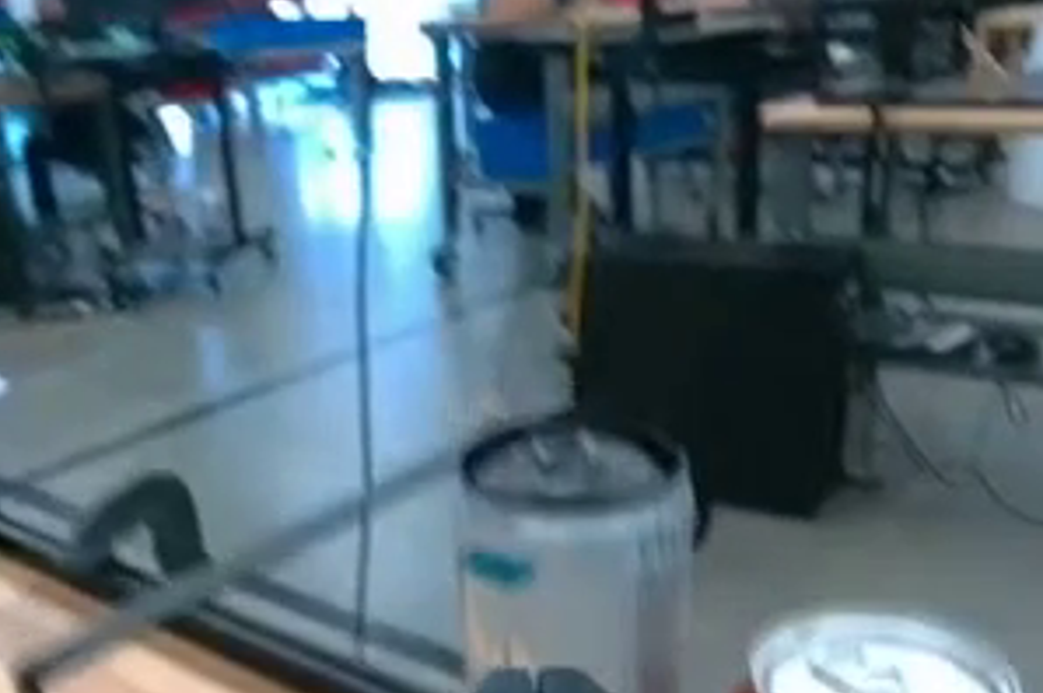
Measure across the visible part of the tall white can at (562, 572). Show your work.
Actual size ≈ 5.3 cm
Endpoints: (463, 566), (686, 581)
Size in the image = √((686 - 463)² + (581 - 566)²) = 224 px
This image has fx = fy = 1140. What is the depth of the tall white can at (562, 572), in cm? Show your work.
Distance = focal length · actual size / size in the image = 1140 · 5.3 / 224 = 27.0 cm
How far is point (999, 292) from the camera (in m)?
2.422
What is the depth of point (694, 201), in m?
3.803
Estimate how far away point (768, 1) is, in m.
2.954
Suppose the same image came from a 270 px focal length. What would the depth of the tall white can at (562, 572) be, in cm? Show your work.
Distance = focal length · actual size / size in the image = 270 · 5.3 / 224 = 6.4 cm
